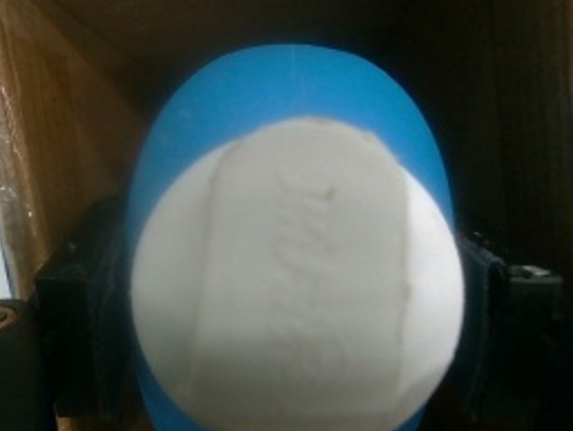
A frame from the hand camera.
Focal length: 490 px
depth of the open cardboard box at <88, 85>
approximately 0.123 m
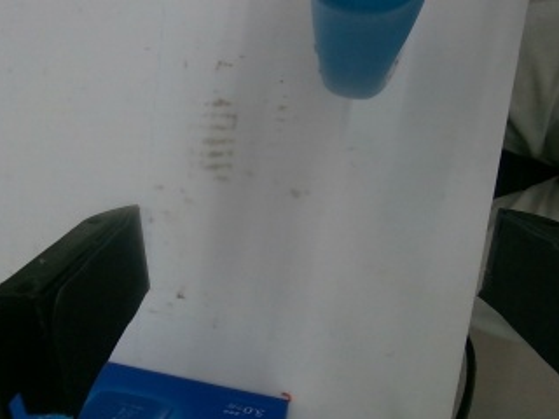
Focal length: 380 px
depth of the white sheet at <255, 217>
approximately 0.339 m
